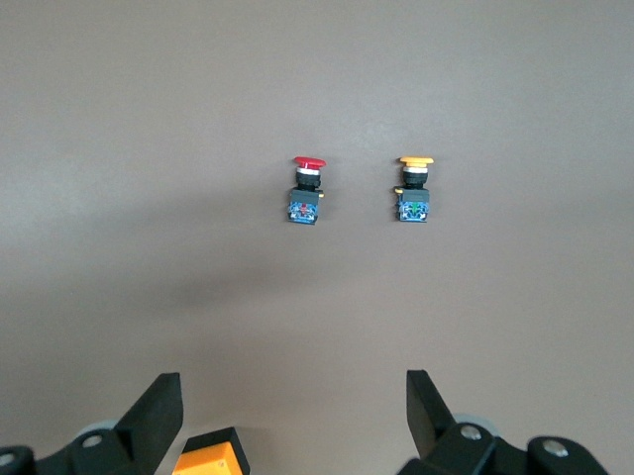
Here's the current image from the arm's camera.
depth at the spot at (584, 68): 45.4 centimeters
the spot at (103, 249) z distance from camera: 48.9 centimeters
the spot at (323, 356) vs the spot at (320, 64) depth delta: 7.2 centimeters
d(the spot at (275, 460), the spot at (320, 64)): 54.1 centimeters
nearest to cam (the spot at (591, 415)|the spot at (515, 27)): the spot at (515, 27)
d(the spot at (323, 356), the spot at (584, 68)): 48.5 centimeters
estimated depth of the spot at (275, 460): 55.2 centimeters
